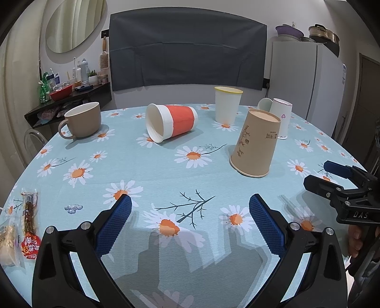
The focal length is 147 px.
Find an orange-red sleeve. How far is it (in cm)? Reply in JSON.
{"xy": [172, 122], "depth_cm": 25.3}
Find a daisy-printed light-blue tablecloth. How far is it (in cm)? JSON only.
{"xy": [142, 170], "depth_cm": 20.9}
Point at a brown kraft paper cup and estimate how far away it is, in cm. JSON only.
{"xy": [257, 145], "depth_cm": 18.4}
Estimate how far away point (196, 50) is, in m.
0.80
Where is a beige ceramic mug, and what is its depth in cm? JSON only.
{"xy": [83, 120], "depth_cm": 25.9}
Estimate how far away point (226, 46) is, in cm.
80.0
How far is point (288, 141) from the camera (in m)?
0.32
